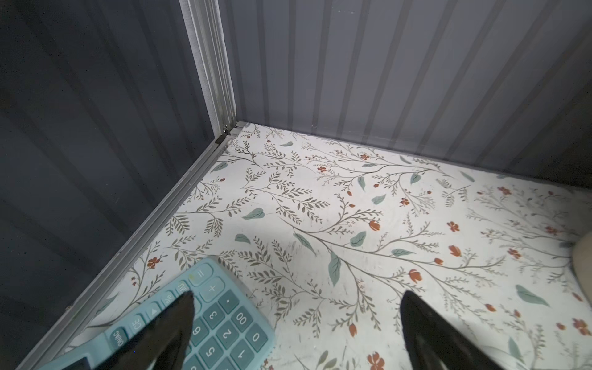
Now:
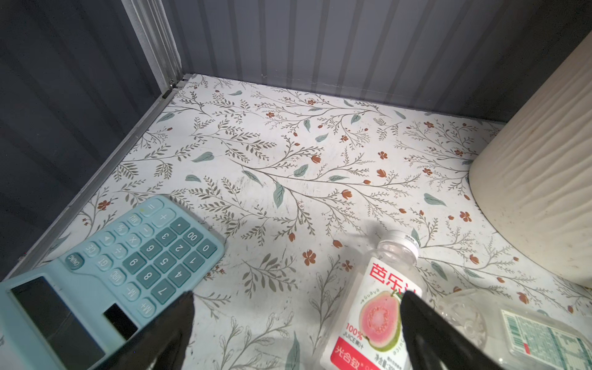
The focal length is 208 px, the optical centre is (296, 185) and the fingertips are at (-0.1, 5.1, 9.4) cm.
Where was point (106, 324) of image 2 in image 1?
out of view
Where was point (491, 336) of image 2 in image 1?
out of view
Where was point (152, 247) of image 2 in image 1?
[198, 329]
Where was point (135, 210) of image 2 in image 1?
[184, 275]
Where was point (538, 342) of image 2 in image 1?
out of view
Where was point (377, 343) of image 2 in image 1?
out of view
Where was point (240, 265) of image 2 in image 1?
[293, 363]
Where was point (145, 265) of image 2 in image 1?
[190, 354]
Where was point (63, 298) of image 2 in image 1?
out of view
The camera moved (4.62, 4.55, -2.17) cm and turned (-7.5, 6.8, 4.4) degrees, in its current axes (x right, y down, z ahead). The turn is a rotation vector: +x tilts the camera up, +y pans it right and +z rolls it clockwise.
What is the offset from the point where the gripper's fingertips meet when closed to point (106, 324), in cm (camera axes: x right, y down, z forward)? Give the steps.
In image 1: out of view, so can't triangulate
Depth by eye: about 17.2 cm
Right of the camera: about -15.7 cm
Down from the camera: about 10.8 cm
From the fingertips = (right, down, depth) - fingertips = (-15.7, 10.8, 17.2) - (-0.1, 5.1, 9.4) = (-15.6, 5.7, 7.8) cm
Would closing now pinch that exact spot? no
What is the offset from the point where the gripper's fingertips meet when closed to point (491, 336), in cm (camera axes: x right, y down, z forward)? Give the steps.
In image 1: out of view, so can't triangulate
Depth by eye: about 16.0 cm
Right of the camera: about 15.0 cm
Down from the camera: about 10.9 cm
From the fingertips = (right, down, depth) - fingertips = (15.0, 10.9, 16.0) - (-0.1, 5.1, 9.4) = (15.1, 5.8, 6.6) cm
Would closing now pinch that exact spot? no
